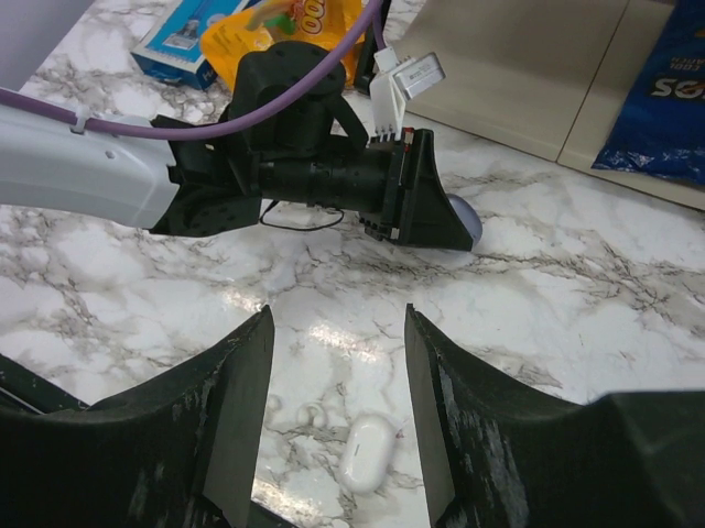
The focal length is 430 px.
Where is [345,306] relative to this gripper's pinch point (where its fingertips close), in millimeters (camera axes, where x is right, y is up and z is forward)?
(-4, -22, 297)

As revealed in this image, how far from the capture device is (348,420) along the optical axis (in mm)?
405

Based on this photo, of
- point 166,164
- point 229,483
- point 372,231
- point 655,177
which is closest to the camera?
point 229,483

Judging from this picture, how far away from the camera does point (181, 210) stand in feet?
1.011

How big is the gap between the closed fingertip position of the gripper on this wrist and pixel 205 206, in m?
0.206

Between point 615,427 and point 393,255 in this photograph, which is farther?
point 393,255

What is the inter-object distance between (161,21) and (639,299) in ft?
2.262

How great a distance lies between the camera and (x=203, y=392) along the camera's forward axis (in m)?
0.084

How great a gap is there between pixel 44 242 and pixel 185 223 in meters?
0.328

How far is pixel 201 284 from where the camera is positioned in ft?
1.562

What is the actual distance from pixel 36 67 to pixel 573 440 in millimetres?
854

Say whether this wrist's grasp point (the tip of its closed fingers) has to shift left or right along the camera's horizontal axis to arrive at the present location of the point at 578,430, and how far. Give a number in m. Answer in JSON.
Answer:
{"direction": "right", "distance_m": 0.027}

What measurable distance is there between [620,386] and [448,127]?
1.071 feet

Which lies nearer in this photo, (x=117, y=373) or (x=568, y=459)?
(x=568, y=459)

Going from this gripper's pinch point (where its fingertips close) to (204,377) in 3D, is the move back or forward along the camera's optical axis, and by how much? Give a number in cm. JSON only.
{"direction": "back", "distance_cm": 5.9}

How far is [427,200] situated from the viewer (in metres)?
0.367

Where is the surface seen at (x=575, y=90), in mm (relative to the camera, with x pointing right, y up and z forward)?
(245, 196, 476)

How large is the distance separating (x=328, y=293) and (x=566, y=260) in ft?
0.801

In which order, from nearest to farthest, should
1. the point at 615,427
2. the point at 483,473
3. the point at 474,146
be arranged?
the point at 615,427 < the point at 483,473 < the point at 474,146

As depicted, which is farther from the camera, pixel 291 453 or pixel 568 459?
pixel 291 453

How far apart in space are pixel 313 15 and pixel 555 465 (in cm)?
57.6

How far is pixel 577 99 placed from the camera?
47.2 cm

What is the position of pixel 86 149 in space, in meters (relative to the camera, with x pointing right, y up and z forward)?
(-0.156, 0.068, 0.248)

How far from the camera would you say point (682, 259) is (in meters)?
0.420

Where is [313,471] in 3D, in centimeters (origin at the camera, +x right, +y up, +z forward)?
(-3.8, -18.7, 39.2)

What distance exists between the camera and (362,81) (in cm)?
52.5

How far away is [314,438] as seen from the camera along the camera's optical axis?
40.3cm
